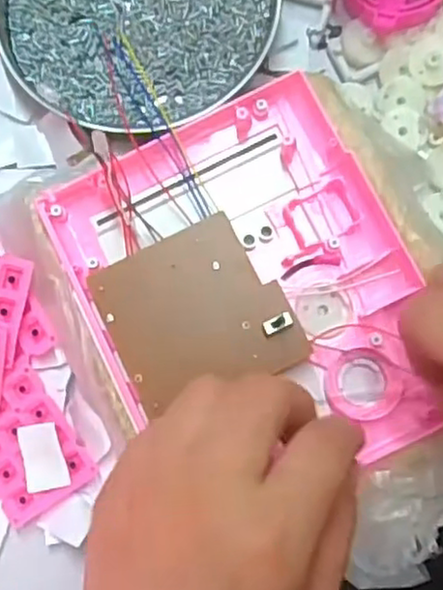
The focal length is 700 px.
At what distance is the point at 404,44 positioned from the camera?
0.345 metres

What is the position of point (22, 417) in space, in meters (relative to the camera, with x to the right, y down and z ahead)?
(-0.092, 0.056, 0.319)

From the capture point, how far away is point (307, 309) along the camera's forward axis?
307 mm

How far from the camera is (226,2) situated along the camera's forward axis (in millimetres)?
340

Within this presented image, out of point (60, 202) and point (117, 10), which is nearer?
point (60, 202)

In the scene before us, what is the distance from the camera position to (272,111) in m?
0.316

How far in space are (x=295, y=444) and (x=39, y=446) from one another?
0.458 feet

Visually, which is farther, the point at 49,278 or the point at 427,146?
the point at 427,146

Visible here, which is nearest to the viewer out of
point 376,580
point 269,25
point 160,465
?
point 160,465

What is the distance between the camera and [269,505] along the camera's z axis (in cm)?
21.2

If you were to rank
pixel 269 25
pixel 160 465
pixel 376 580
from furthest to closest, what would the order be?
pixel 269 25 > pixel 376 580 > pixel 160 465

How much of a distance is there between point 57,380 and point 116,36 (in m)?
0.174

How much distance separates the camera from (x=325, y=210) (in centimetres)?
31.1

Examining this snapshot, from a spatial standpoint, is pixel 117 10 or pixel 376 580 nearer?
pixel 376 580

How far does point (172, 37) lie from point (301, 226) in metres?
0.119

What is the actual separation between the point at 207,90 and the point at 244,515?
8.43 inches

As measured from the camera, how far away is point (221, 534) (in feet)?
0.686

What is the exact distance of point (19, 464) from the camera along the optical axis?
0.319 metres

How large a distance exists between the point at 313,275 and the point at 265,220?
3.3 centimetres

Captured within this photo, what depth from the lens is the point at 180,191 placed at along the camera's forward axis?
0.311 m

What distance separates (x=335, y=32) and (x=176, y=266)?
0.153m

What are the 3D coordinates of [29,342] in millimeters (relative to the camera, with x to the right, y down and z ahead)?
(-89, 22, 320)

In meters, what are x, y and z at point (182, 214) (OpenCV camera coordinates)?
(-0.018, -0.036, 0.310)
